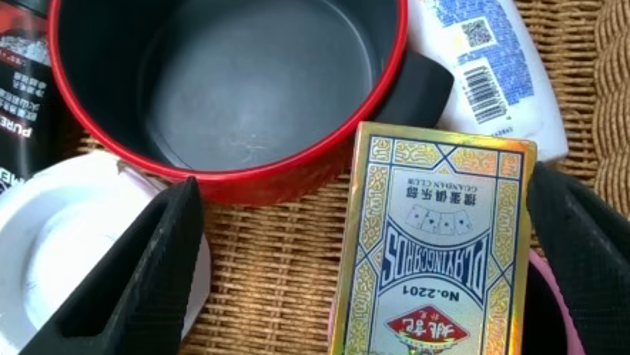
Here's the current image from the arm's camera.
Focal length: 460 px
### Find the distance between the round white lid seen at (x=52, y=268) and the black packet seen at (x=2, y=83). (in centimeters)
Approximately 9.6 cm.

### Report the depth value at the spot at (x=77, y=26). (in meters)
Approximately 0.201 m.

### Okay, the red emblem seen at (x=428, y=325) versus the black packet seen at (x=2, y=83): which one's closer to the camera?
The red emblem.

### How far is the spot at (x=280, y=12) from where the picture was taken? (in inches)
Approximately 9.8 in.

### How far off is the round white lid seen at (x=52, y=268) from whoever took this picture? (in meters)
Approximately 0.207 m.

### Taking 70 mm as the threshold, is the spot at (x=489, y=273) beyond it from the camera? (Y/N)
Y.

